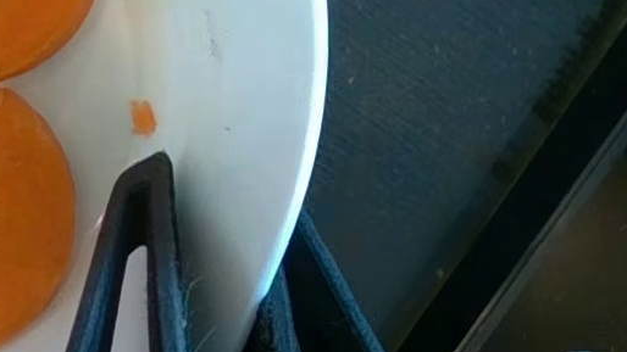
### Depth estimate for pixel <545, 211>, please.
A) 17.1cm
B) 7.9cm
A

### Checking: how far is pixel <114, 151> from my camera right now?
A) 44.4cm
B) 13.6cm
C) 24.6cm
D) 7.5cm
B

### Please estimate how far pixel <78, 121> lies from pixel <426, 22>.
A) 14.4cm
B) 6.6cm
B

### Compute the norm of the vector from pixel <525, 54> to pixel <114, 151>.
A) 17.0cm
B) 8.1cm
C) 11.7cm
B

### distance from camera to pixel <355, 99>?
A) 15.1cm
B) 10.2cm
A

